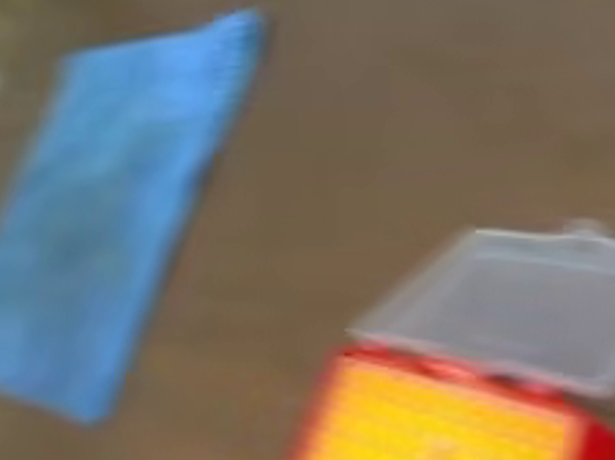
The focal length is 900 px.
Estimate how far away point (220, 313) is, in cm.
54.7
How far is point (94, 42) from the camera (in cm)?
83.9
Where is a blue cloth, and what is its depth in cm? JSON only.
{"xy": [39, 340], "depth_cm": 68.2}
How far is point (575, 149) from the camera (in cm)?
41.1
